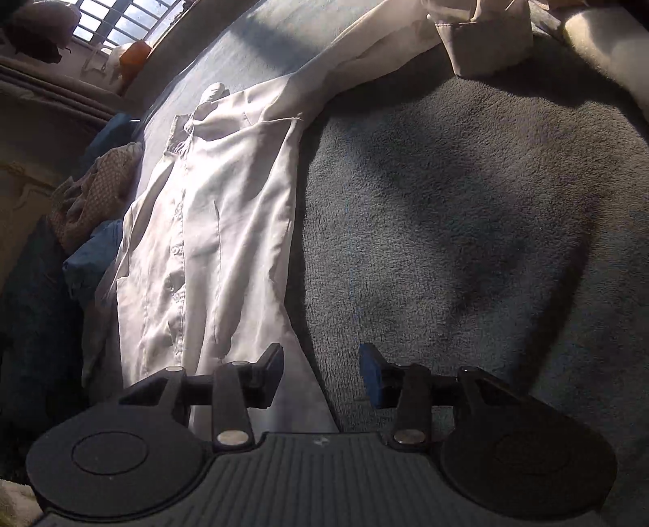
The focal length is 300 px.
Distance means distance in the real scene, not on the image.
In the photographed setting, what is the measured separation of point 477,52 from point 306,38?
0.295m

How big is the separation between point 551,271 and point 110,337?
68.1cm

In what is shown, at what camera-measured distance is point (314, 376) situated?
199mm

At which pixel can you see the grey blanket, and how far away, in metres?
(467, 227), 0.162 metres

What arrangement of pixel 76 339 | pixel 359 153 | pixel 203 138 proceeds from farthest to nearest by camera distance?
pixel 76 339
pixel 203 138
pixel 359 153

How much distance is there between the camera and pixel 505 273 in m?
0.144

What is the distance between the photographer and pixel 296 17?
392mm

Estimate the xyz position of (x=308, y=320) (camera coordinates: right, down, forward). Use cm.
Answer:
(-1.0, 3.1, 21.5)

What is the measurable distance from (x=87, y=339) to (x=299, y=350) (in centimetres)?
70.0

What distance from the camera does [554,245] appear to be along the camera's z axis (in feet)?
0.419

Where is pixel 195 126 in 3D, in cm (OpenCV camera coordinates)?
(-19.4, -23.0, 39.6)

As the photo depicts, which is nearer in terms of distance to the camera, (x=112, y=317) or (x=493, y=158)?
(x=493, y=158)

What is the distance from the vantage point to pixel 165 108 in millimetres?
743

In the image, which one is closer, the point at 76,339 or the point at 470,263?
the point at 470,263

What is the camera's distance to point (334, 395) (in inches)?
7.39

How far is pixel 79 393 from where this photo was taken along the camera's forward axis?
0.616m

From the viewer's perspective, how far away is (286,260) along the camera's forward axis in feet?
0.787

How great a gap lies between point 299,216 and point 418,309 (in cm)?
12.8
